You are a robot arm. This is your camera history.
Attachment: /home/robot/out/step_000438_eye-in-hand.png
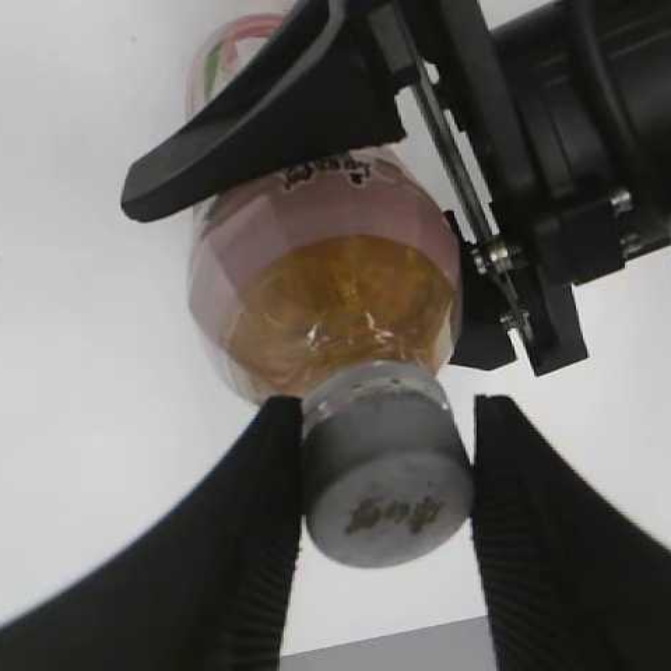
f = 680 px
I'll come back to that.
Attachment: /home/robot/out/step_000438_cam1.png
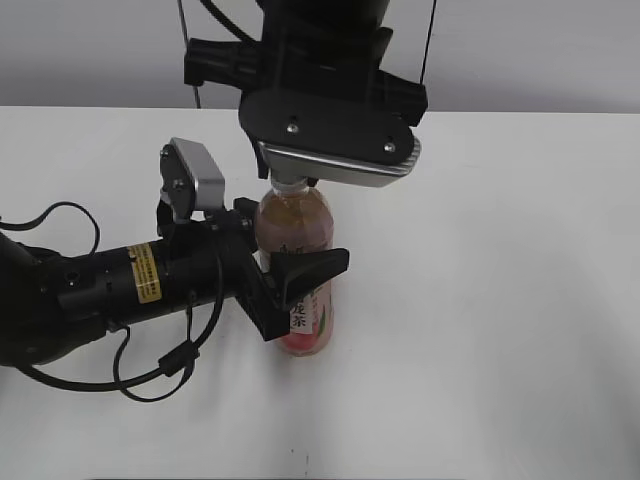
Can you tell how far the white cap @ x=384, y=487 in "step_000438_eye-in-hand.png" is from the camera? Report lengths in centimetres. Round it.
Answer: 11
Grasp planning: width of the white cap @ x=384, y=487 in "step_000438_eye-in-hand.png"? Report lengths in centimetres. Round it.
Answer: 3
